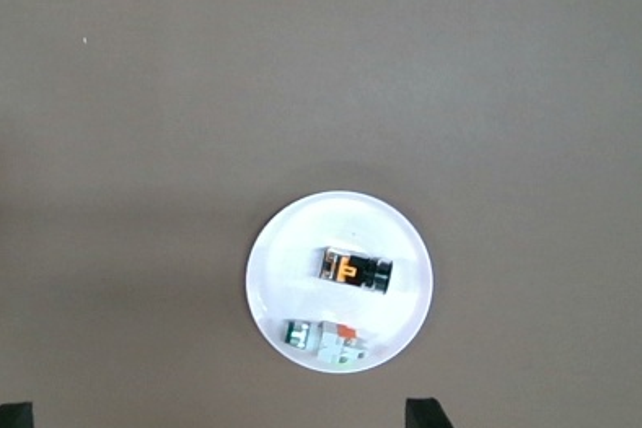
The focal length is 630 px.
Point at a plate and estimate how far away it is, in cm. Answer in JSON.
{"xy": [352, 222], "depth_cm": 63.8}
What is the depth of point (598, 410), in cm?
63.7
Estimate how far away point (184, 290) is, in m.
0.66
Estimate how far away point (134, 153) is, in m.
0.65
